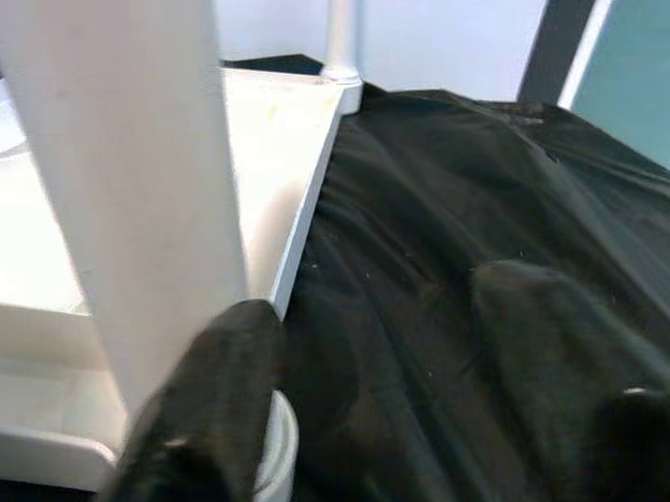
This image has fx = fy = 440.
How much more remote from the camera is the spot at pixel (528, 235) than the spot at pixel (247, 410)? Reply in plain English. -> Just about 21.2cm.
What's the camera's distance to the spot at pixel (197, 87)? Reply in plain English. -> The depth is 8.0cm.
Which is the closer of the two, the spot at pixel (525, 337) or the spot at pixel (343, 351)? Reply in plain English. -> That's the spot at pixel (525, 337).
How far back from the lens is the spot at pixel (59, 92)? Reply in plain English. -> 7.0cm or so.
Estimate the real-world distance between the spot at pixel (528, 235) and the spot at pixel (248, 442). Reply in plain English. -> My estimate is 25.8cm.
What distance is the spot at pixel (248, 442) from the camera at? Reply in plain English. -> 6.5cm from the camera.
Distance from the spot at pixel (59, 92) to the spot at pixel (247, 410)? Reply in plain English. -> Close to 5.9cm.
